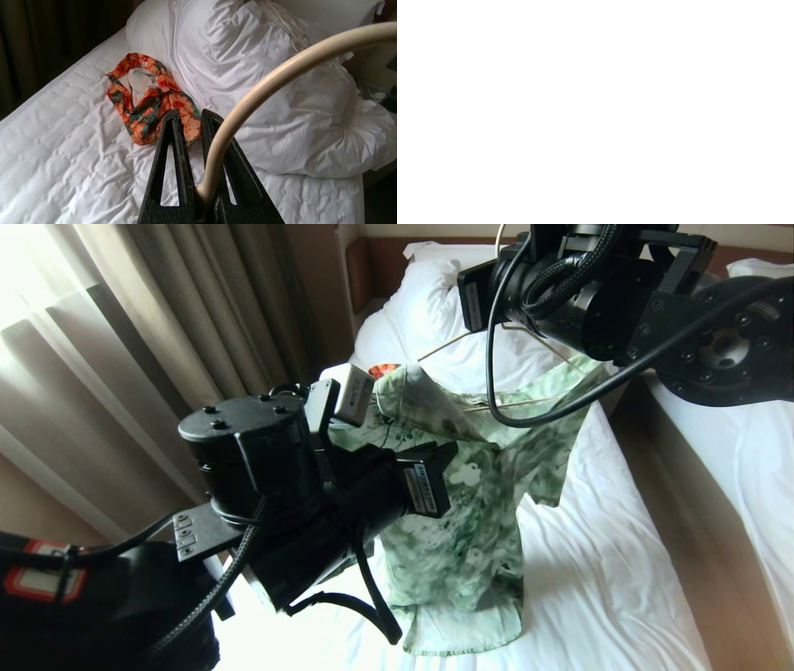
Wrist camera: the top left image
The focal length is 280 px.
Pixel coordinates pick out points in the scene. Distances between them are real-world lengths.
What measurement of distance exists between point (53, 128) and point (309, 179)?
33.62 inches

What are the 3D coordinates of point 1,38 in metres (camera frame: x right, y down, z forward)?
(-1.008, -0.378, 1.370)

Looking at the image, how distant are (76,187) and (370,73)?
1631 millimetres

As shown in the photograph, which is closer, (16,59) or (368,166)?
(368,166)

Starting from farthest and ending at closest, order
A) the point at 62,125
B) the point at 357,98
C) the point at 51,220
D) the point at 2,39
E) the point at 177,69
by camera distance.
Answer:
the point at 2,39, the point at 357,98, the point at 177,69, the point at 62,125, the point at 51,220

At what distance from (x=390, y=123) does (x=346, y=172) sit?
1.048 feet

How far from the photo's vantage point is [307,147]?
91.0 cm

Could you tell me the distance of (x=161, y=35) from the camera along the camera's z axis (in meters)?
1.08

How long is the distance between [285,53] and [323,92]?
0.19 meters

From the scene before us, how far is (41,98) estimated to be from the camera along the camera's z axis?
35.98 inches

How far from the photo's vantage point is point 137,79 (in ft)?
3.30

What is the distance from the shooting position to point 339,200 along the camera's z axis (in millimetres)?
957

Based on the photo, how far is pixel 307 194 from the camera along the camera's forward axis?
0.94 meters

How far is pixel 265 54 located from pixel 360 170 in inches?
20.86

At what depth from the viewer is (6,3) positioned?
1.30 metres

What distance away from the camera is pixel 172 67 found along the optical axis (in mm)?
1027

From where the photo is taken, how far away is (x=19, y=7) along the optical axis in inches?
53.19

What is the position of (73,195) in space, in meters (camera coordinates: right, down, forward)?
(-0.336, 0.222, 0.716)

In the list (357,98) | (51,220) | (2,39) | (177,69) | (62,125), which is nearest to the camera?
(51,220)

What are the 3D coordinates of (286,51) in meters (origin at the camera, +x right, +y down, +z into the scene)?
(0.260, -0.182, 0.891)

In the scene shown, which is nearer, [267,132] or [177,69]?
[267,132]

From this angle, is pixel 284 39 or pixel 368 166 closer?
pixel 284 39

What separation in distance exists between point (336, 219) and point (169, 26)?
2.838 ft
